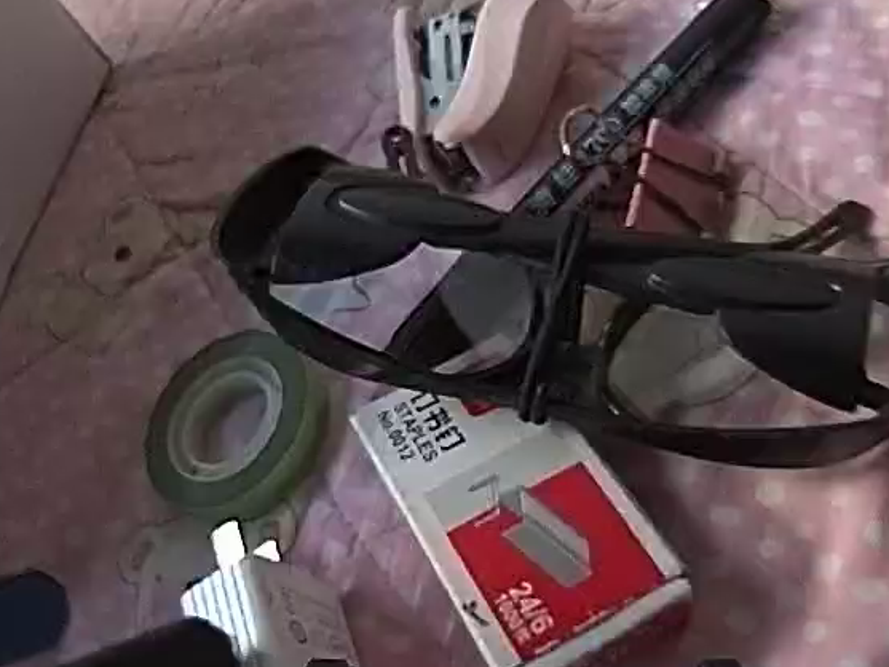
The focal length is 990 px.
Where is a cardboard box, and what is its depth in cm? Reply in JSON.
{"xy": [556, 573], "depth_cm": 16.9}
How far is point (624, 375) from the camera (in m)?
0.199
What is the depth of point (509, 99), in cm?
23.2
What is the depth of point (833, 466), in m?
0.177
